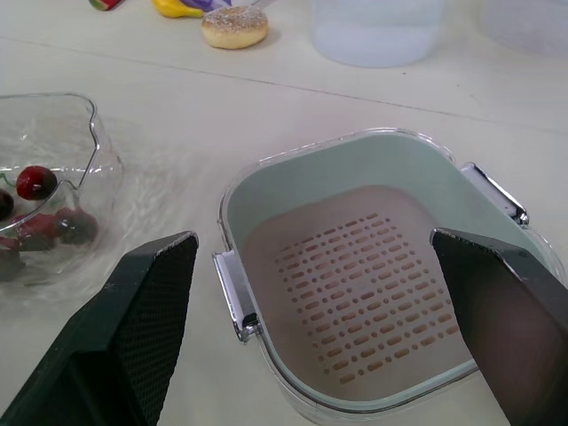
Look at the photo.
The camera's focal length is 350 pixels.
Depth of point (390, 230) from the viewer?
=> about 9.8 inches
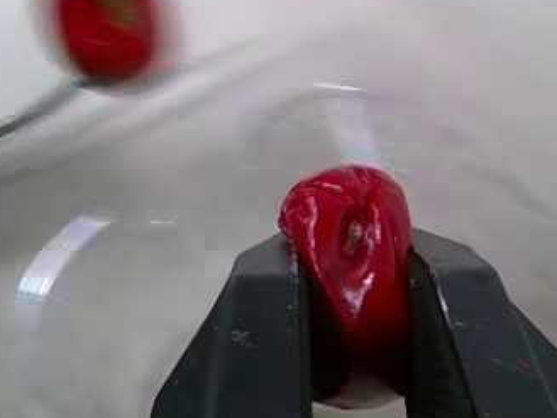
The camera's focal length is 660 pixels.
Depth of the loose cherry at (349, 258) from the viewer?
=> about 3.2 inches
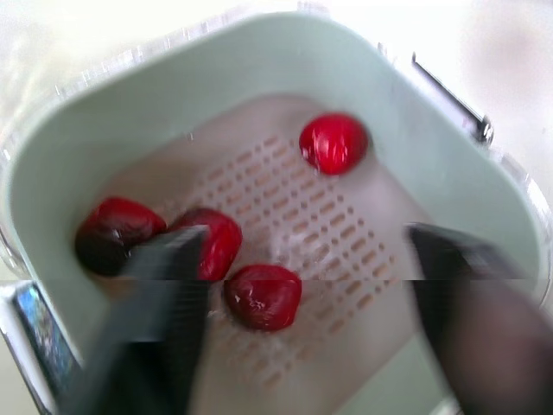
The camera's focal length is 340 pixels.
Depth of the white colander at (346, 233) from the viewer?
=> about 6.5 inches
